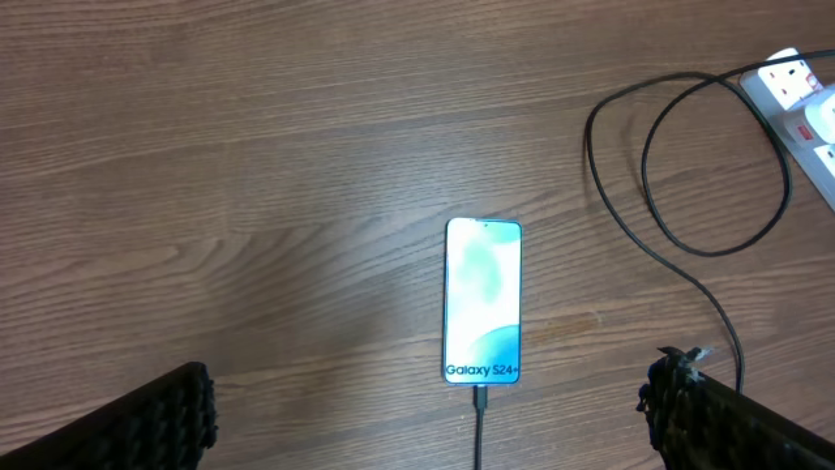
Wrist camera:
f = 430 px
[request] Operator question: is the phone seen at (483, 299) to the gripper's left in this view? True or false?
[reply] false
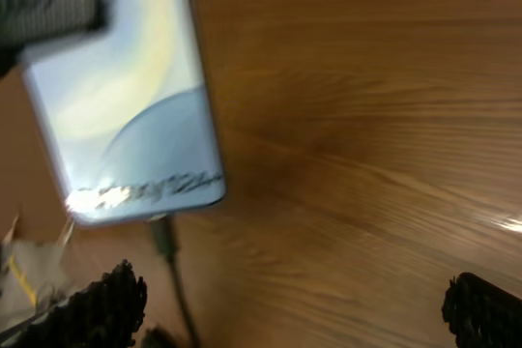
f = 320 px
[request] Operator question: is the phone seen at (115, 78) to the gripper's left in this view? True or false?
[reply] true
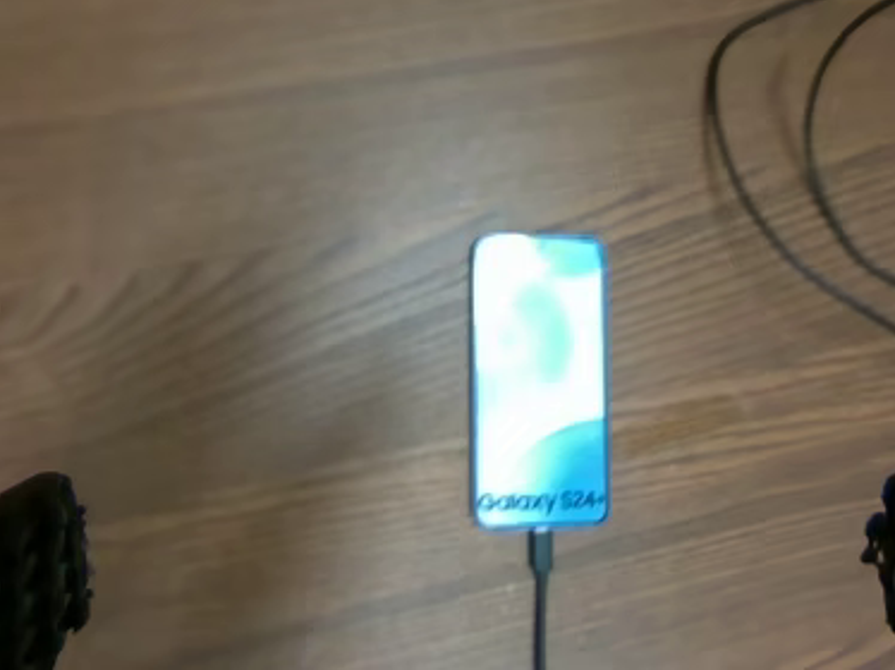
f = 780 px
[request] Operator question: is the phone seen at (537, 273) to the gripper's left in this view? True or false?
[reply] false
